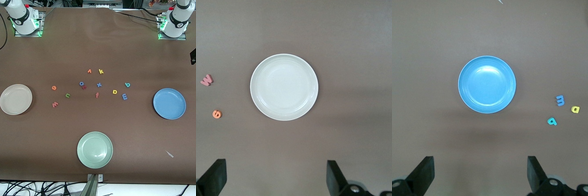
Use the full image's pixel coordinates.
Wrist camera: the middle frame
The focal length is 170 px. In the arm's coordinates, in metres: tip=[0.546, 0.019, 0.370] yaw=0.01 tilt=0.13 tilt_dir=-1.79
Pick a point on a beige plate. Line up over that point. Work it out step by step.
Beige plate: at (284, 87)
Going straight down, the gripper lands at: (287, 92)
Error right in the picture ≈ -0.011 m
Error up in the picture ≈ 0.016 m
Picture right, in the arm's axes = (cos(yaw), sin(yaw)) = (cos(0.01), sin(0.01)) = (1.000, 0.010)
Picture up, in the arm's axes = (-sin(yaw), cos(yaw)) = (-0.010, 1.000)
Move = error right · picture right + error up · picture up = -0.011 · (1.000, 0.010) + 0.016 · (-0.010, 1.000) = (-0.011, 0.016) m
Goal = tip + move = (0.546, 0.019) + (-0.011, 0.016) = (0.535, 0.035) m
Distance to move = √((-0.011)² + 0.016²) = 0.019 m
Lined up already (within 0.02 m)? 0.019 < 0.02, so yes
